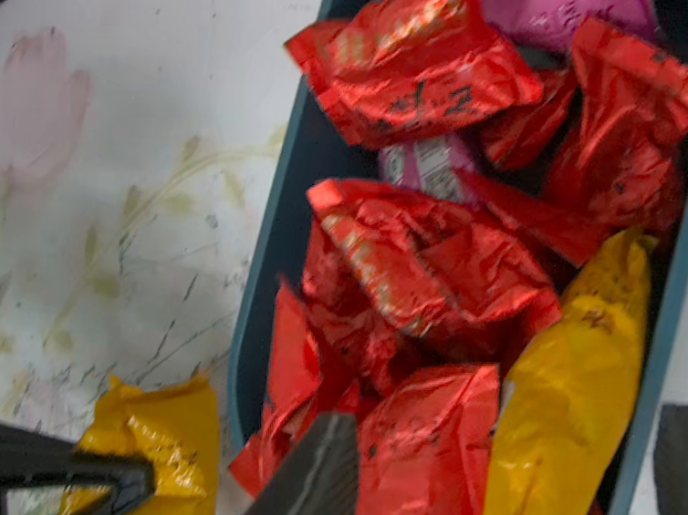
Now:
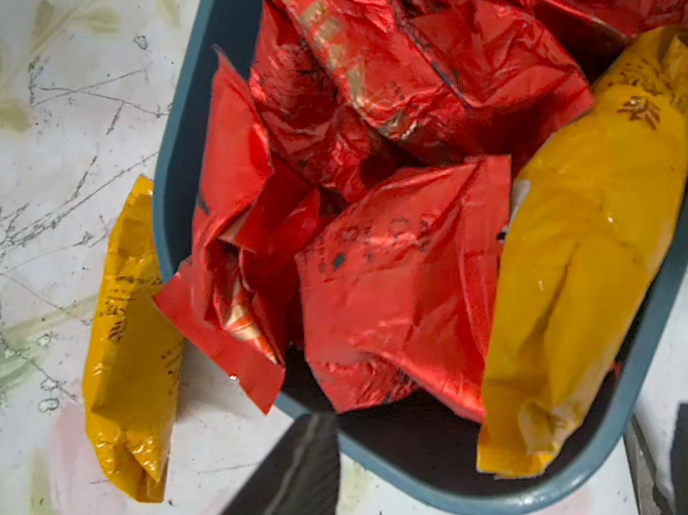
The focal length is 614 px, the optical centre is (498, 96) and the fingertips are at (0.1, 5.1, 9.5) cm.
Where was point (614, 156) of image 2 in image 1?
[577, 361]
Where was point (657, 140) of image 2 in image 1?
[611, 344]
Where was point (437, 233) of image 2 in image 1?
[444, 430]
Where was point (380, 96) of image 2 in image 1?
[402, 304]
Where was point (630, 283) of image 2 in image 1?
[587, 474]
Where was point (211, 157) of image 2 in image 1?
[275, 363]
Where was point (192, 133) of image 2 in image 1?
[258, 340]
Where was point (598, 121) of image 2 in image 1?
[566, 329]
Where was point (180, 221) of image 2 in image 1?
[251, 410]
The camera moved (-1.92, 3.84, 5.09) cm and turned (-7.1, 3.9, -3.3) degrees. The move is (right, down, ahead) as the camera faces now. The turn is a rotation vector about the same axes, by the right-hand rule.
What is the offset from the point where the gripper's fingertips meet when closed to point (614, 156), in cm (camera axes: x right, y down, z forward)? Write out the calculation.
Match in image 1: (577, 361)
Lens distortion: small, but non-square pixels can throw off triangulation
Depth ≈ 13.8 cm
Right of the camera = (x - centre x) · depth / focal length = (614 - 498) · 13.8 / 614 = 2.6 cm
Down from the camera = (y - centre y) · depth / focal length = (156 - 96) · 13.8 / 614 = 1.3 cm
From the fingertips = (right, down, depth) - fingertips = (2.6, 1.3, 13.8) - (0.1, 5.1, 9.5) = (2.5, -3.8, 4.3) cm
Would the fingertips close on that exact spot? no
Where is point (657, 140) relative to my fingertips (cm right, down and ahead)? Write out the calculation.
Match in image 1: (611, 344)
Lens distortion: small, but non-square pixels can throw off triangulation
Depth ≈ 14.3 cm
Right of the camera = (x - centre x) · depth / focal length = (657 - 498) · 14.3 / 614 = 3.7 cm
Down from the camera = (y - centre y) · depth / focal length = (140 - 96) · 14.3 / 614 = 1.0 cm
From the fingertips = (right, down, depth) - fingertips = (3.7, 1.0, 14.3) - (0.1, 5.1, 9.5) = (3.6, -4.1, 4.8) cm
Would the fingertips close on that exact spot? no
